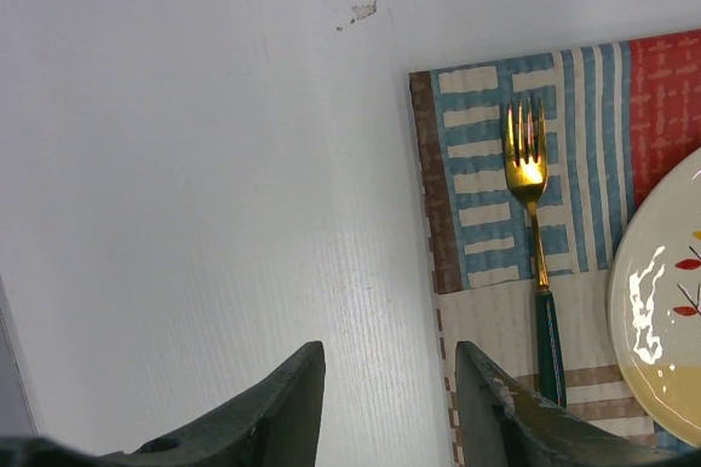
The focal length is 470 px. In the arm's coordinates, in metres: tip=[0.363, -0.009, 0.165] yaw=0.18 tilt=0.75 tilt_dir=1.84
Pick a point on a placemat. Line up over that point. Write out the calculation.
Placemat: pixel (484, 242)
Where the gripper would land: (408, 289)
Error right in the image ≈ 0.046 m
Error up in the image ≈ 0.029 m
Image right, in the arm's axes = (cos(yaw), sin(yaw)) = (cos(0.18), sin(0.18)) = (0.984, 0.179)
Image up, in the arm's axes = (-sin(yaw), cos(yaw)) = (-0.179, 0.984)
Move = error right * image right + error up * image up = 0.046 * (0.984, 0.179) + 0.029 * (-0.179, 0.984) = (0.040, 0.037) m
Target = tip + move = (0.363, -0.009) + (0.040, 0.037) = (0.403, 0.028) m
Distance to move = sqrt(0.040^2 + 0.037^2) = 0.054 m
Lined up before moving (within 0.02 m)? 0.054 >= 0.02, so no
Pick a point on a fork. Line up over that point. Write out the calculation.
Fork: pixel (527, 178)
Where the gripper would land: (408, 289)
Error right in the image ≈ 0.070 m
Error up in the image ≈ 0.067 m
Image right, in the arm's axes = (cos(yaw), sin(yaw)) = (cos(0.18), sin(0.18)) = (0.984, 0.179)
Image up, in the arm's axes = (-sin(yaw), cos(yaw)) = (-0.179, 0.984)
Move = error right * image right + error up * image up = 0.070 * (0.984, 0.179) + 0.067 * (-0.179, 0.984) = (0.057, 0.078) m
Target = tip + move = (0.363, -0.009) + (0.057, 0.078) = (0.420, 0.069) m
Distance to move = sqrt(0.057^2 + 0.078^2) = 0.097 m
Lined up before moving (within 0.02 m)? 0.097 >= 0.02, so no
